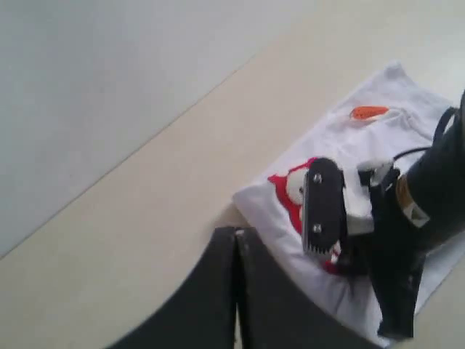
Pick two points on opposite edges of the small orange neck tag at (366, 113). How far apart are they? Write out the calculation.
Physical size ≈ 4.7 cm
Opposite edges: (351, 113), (385, 113)
Size in pixels = 385 - 351 = 34 px
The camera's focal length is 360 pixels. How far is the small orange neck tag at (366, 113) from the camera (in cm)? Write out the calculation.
Distance from the camera = focal length * physical size / size in pixels = 360 * 4.7 / 34 = 49.8 cm
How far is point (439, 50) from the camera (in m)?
0.59
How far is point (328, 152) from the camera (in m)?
0.50
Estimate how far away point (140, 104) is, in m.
0.49
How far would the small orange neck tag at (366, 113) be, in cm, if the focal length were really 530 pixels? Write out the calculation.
Distance from the camera = focal length * physical size / size in pixels = 530 * 4.7 / 34 = 73.3 cm
